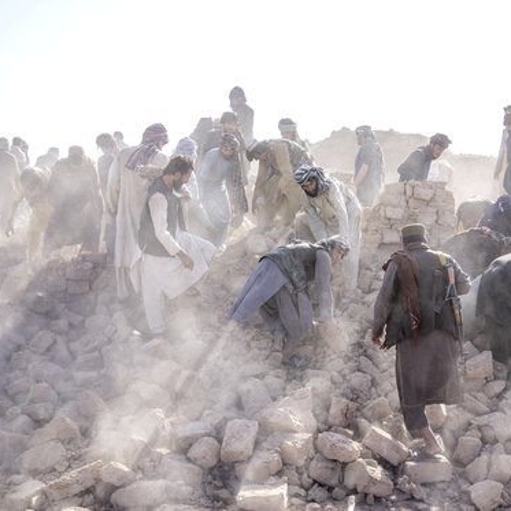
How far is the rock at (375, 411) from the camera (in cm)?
443.4
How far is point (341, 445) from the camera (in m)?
3.88
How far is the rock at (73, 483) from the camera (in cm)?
350.3
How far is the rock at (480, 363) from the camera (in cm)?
492.2
